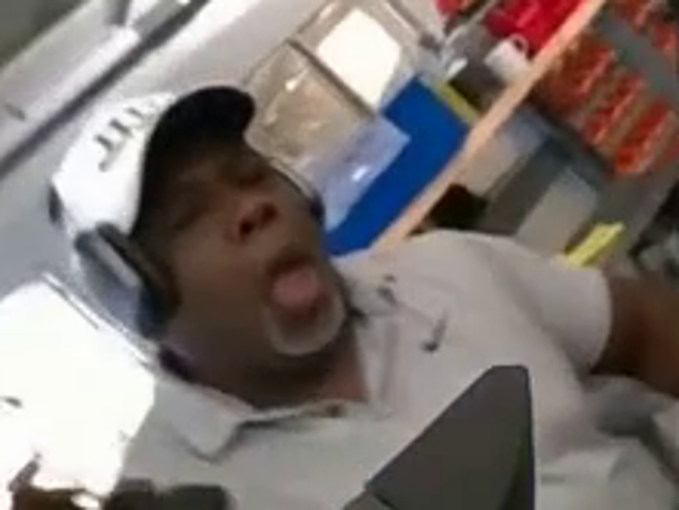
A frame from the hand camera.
**Question:** In this picture, how far from the camera is the spot at pixel 631,502? In metres, please.
**Answer:** 0.791

**Question:** Depth order question: does the spot at pixel 499,198 come after the spot at pixel 407,210 going away from the camera? True or false?
**Answer:** true

**Question:** hey which is further back, the spot at pixel 594,139 or the spot at pixel 96,185
**Answer:** spot at pixel 594,139

**Question:** Which one is less deep in the scene, the spot at pixel 278,360 or the spot at pixel 655,357?
**Answer:** spot at pixel 278,360

**Question:** Determine the distance from the spot at pixel 96,185 to the spot at pixel 407,210. In metres, please.
**Answer:** 1.380

**Question:** The spot at pixel 278,360 and the spot at pixel 655,357: distance? In metres, please.
**Answer:** 0.337

**Question:** Kindly provide the distance between the spot at pixel 631,502 and the spot at pixel 499,198. In metres, please.
**Answer:** 2.418

